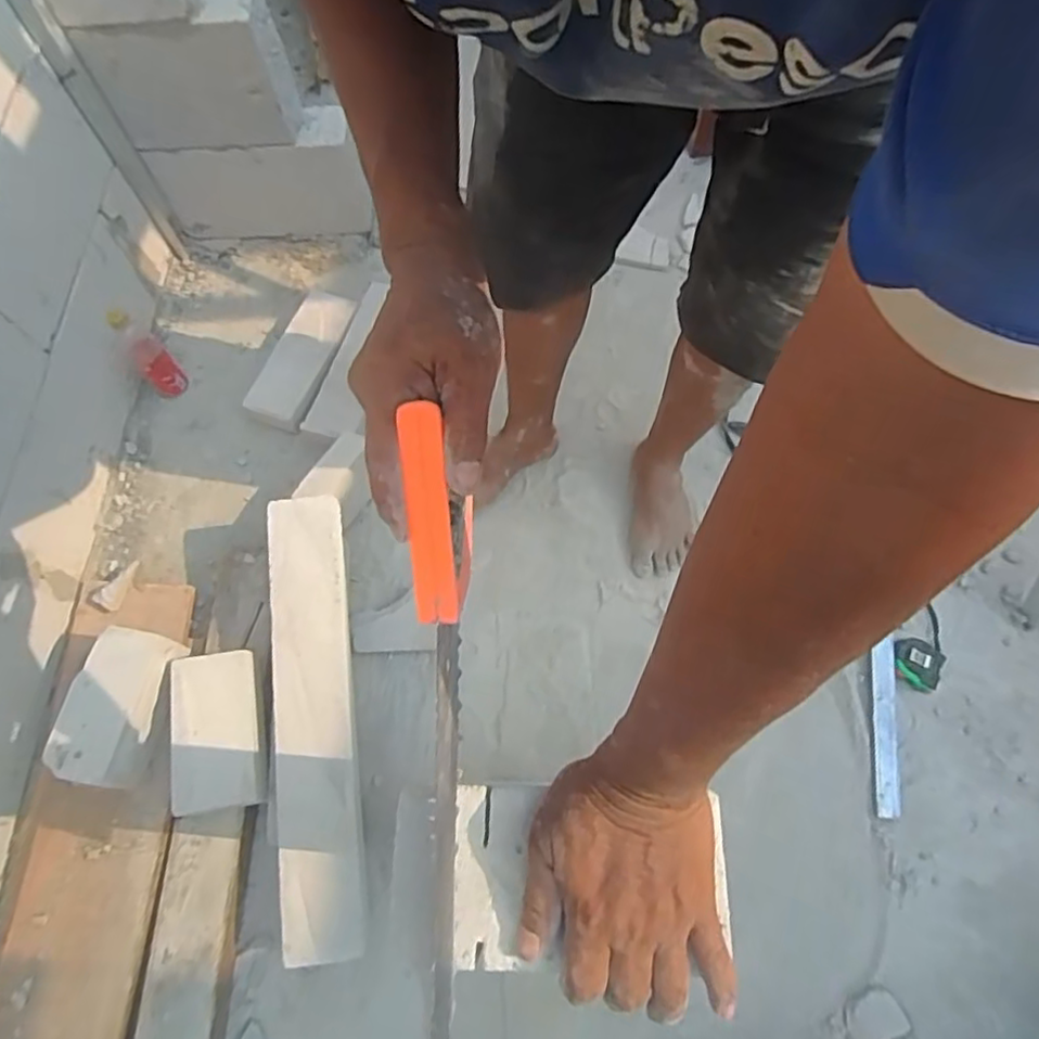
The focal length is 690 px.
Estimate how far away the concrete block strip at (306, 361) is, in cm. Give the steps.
Edges: (331, 293), (266, 423)
True size ≈ 26.3 cm
Apparent size = √((331 − 266)² + (423 − 293)²) = 145 px
Depth = focal length × true size / apparent size = 690 × 26.3 / 145 = 125.2 cm
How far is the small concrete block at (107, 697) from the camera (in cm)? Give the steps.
Edges: (144, 631), (86, 786)
True size ≈ 22.1 cm
Apparent size = √((144 − 86)² + (786 − 631)²) = 165 px
Depth = focal length × true size / apparent size = 690 × 22.1 / 165 = 92.4 cm
